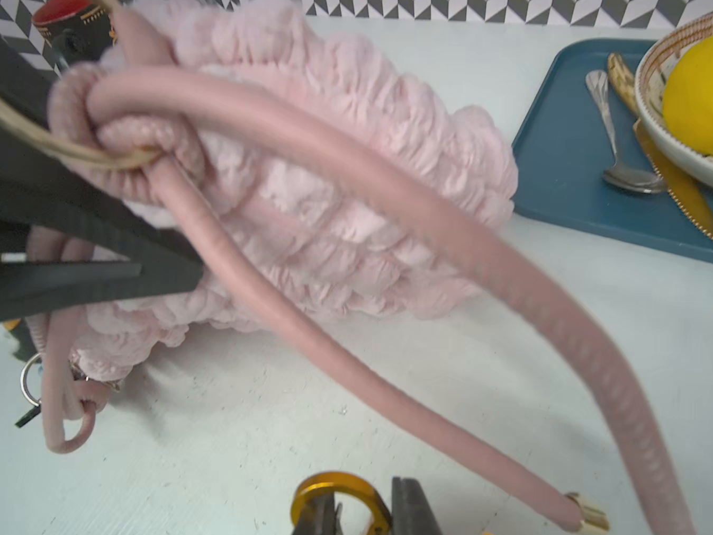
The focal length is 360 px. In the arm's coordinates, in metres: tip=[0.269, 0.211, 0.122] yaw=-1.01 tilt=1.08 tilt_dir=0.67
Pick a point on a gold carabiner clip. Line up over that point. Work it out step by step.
Gold carabiner clip: at (335, 479)
Going straight down, the gripper lands at: (346, 494)
Error right in the image ≈ -0.001 m
Error up in the image ≈ 0.003 m
Image right, in the arm's axes = (cos(yaw), sin(yaw)) = (cos(-1.01), sin(-1.01)) = (0.532, -0.847)
Image up, in the arm's axes = (-sin(yaw), cos(yaw)) = (0.847, 0.532)
Move = error right × image right + error up × image up = -0.001 × (0.532, -0.847) + 0.003 × (0.847, 0.532) = (0.002, 0.002) m
Target = tip + move = (0.269, 0.211) + (0.002, 0.002) = (0.271, 0.213) m
Distance to move = √(0.002² + 0.002²) = 0.003 m
Already lined up (within 0.02 m)? 0.003 < 0.02, so yes
